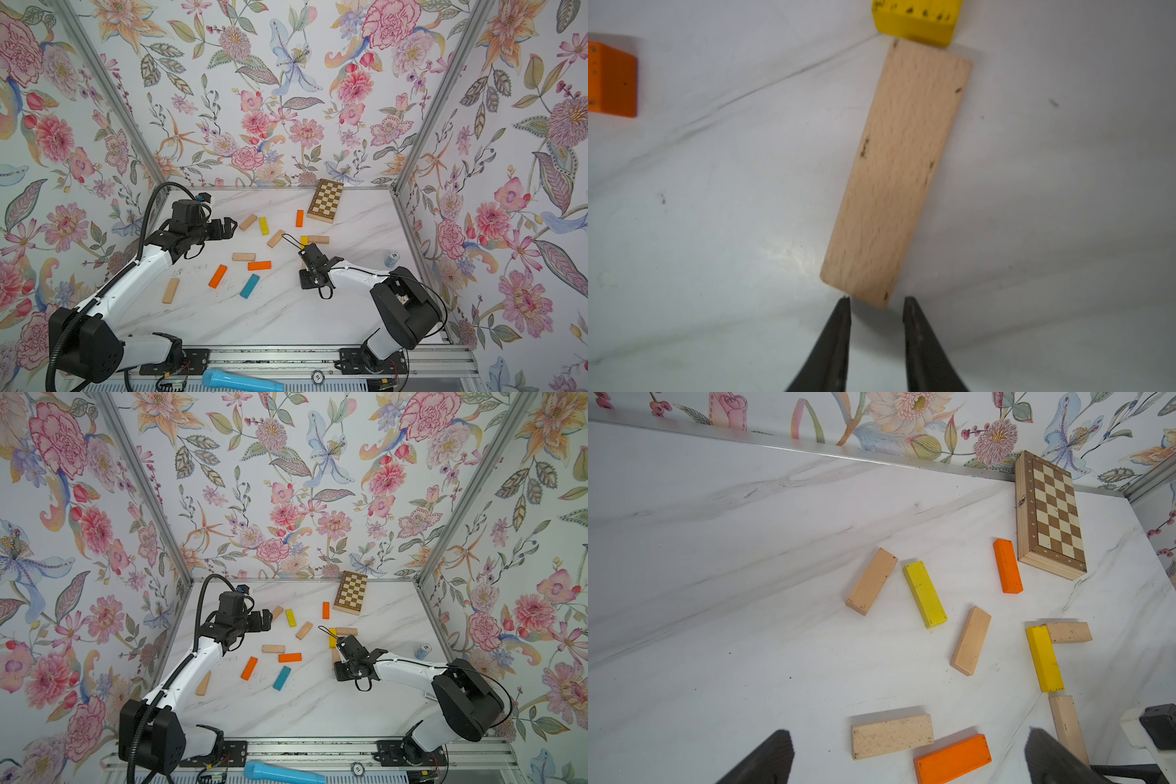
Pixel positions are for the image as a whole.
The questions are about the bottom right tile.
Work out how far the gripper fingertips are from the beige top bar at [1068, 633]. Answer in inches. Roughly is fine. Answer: Approximately 15 in
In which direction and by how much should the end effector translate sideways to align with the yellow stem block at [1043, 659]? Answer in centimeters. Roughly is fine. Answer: Right: 19 cm
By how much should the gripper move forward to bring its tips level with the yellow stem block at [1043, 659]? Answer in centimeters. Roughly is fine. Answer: Approximately 22 cm
